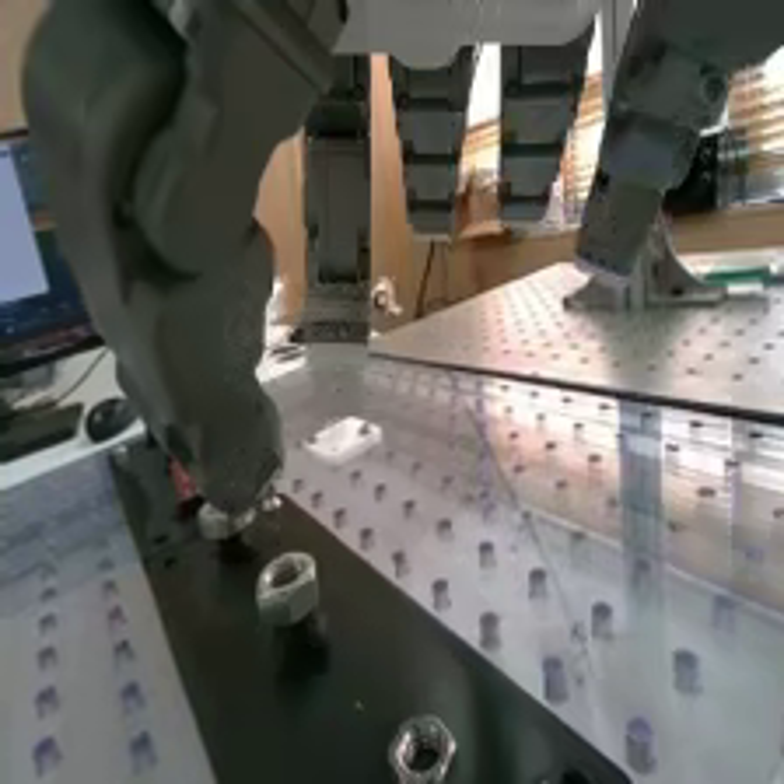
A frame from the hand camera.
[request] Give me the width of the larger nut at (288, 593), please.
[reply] 1.9 centimeters
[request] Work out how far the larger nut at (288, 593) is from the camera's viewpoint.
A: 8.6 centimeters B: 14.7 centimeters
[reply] B
